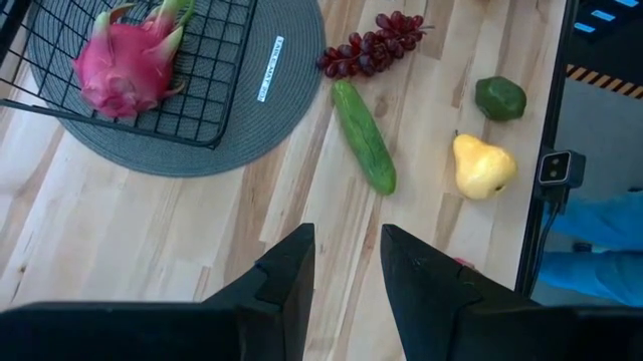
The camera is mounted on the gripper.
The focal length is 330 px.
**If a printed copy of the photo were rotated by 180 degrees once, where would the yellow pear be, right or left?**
Left.

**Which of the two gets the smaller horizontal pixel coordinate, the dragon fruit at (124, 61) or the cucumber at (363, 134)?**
The dragon fruit.

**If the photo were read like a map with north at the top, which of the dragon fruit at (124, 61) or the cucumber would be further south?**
The cucumber.

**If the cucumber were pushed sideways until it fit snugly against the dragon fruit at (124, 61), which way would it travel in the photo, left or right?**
Left.

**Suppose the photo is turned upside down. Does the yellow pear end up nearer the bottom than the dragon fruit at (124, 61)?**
No.

